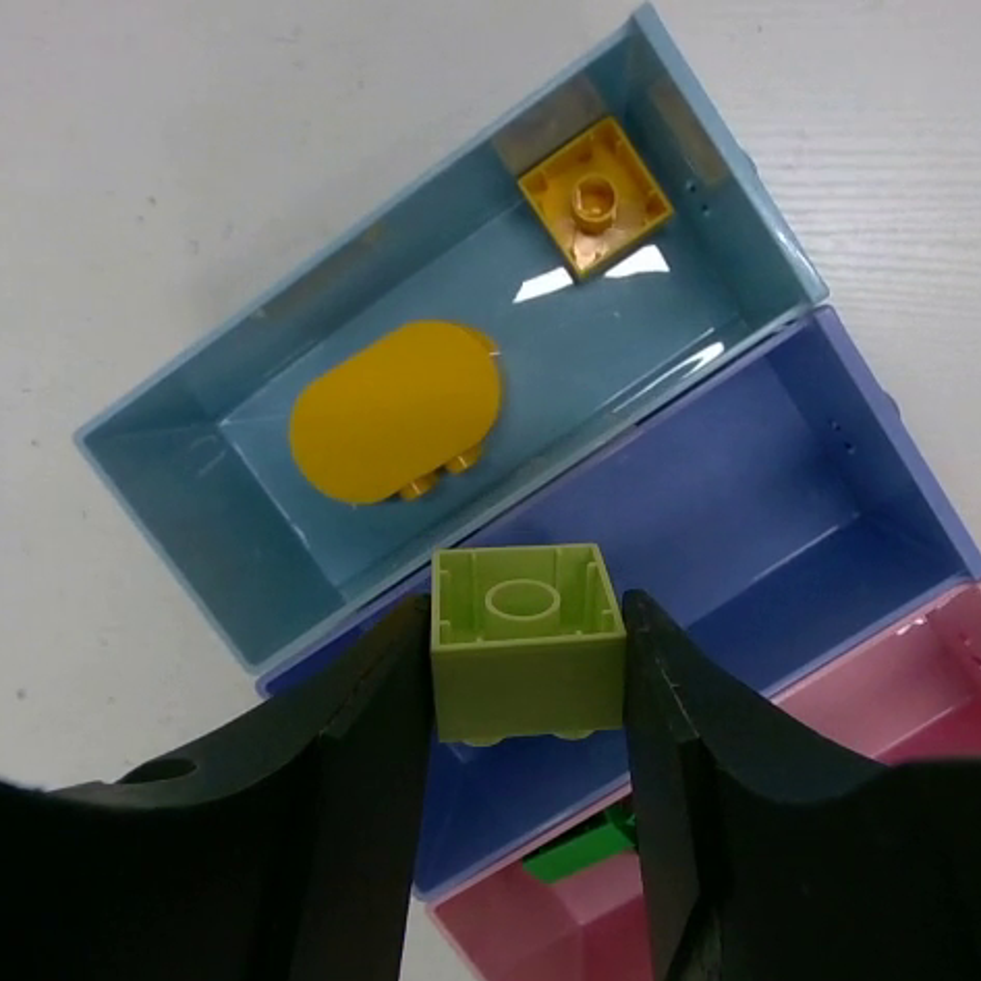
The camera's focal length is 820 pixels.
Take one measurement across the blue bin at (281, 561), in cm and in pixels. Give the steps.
Actual size ≈ 16.5 cm
Edges: (176, 572), (739, 150)
Size in the image = √((739 − 176)² + (572 − 150)²) = 704 px
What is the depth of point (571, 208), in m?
0.23
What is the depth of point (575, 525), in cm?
26.5
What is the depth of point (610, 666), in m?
0.13
